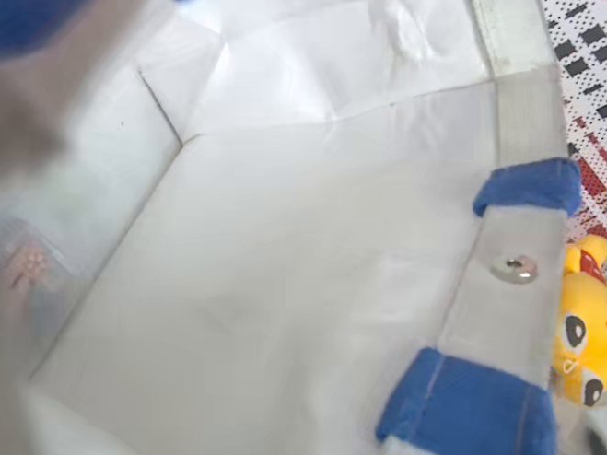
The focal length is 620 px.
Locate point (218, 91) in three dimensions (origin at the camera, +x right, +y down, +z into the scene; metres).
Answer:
(-0.049, -0.074, 0.347)

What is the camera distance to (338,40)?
0.300 m

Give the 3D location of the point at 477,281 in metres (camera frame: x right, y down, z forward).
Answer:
(0.054, 0.015, 0.207)

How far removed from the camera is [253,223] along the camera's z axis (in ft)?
0.988

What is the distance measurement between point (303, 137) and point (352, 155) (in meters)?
0.039

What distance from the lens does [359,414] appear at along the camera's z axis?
0.582 ft

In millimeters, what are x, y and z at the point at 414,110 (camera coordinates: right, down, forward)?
(51, -52, 295)

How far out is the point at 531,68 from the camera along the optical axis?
0.276m

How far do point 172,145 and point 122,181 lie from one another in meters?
0.044

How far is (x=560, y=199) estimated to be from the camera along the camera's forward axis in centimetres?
23.1

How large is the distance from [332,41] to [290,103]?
0.046m

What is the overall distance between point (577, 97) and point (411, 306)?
691 millimetres

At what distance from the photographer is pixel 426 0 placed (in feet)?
0.887

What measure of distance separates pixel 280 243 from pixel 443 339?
0.108m

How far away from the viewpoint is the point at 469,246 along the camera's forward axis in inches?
8.84

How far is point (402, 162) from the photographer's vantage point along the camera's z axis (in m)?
0.281

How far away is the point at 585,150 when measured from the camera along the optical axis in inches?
34.16
